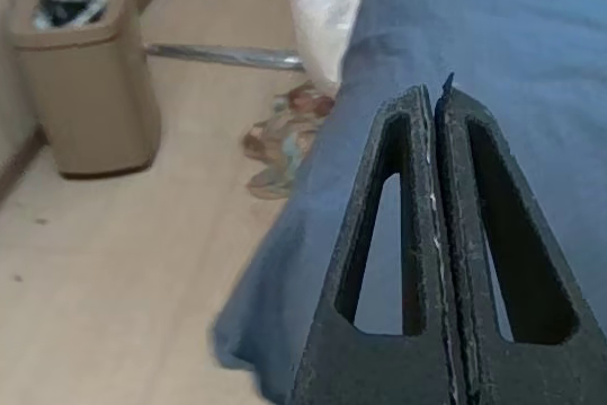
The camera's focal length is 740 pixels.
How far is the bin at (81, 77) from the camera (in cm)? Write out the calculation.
Real size ≈ 15.6 cm
Opposite edges: (29, 89), (146, 63)
Size in pixels = sqrt((146 - 29)^2 + (89 - 63)^2) = 120 px
Depth = focal length * real size / size in pixels = 740 * 15.6 / 120 = 96.2 cm
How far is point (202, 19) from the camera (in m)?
1.393
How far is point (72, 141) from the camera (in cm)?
102.9
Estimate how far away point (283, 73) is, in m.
1.232
